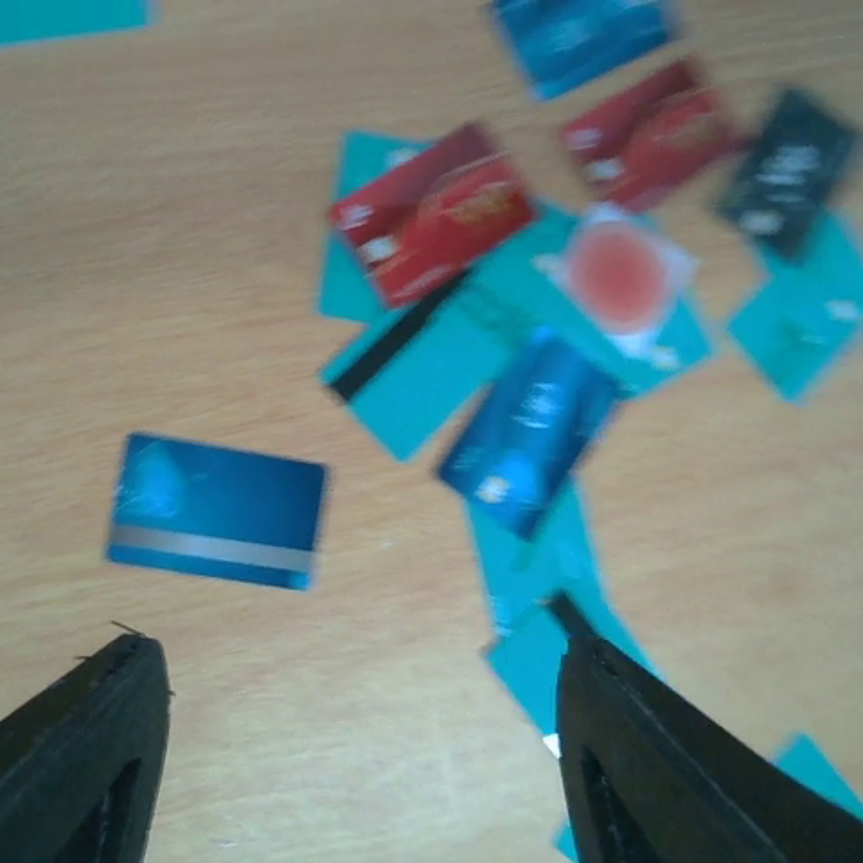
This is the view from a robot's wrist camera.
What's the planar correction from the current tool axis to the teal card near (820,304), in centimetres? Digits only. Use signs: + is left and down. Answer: -22.2, 2.4
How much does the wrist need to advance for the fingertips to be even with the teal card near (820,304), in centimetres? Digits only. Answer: 26.6
